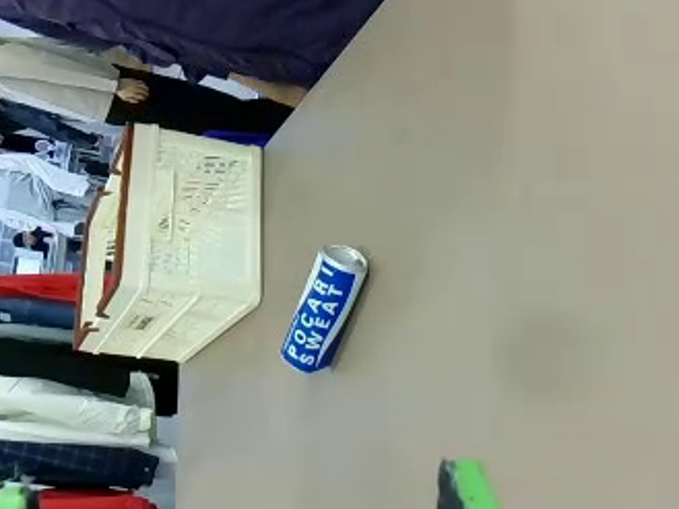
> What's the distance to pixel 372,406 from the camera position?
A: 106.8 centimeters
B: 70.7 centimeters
B
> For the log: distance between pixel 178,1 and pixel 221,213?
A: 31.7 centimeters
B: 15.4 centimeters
A
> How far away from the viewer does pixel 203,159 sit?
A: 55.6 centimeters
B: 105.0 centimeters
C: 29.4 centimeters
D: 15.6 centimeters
B
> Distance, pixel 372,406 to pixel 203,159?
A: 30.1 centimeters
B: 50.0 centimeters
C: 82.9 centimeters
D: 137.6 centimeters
B
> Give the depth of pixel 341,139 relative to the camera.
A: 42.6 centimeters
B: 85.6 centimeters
B
